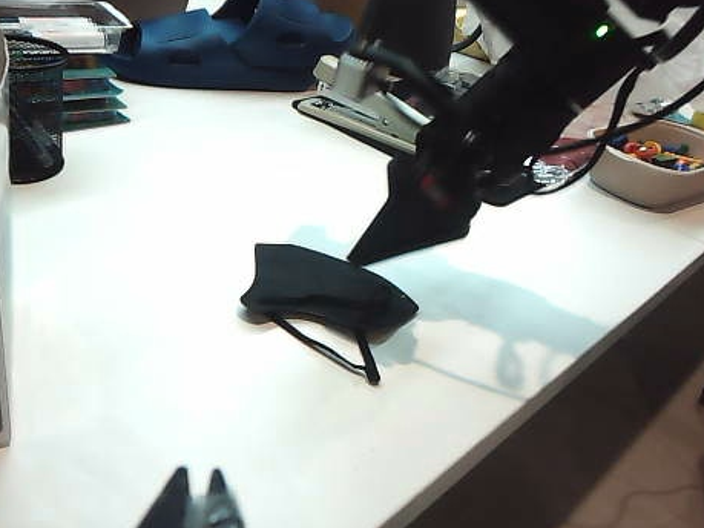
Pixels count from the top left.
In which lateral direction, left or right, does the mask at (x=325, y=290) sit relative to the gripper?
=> right
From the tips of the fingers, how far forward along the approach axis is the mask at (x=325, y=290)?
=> 13.3 inches
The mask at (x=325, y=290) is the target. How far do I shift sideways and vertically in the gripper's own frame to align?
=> 1.9 inches right, then 8.0 inches down
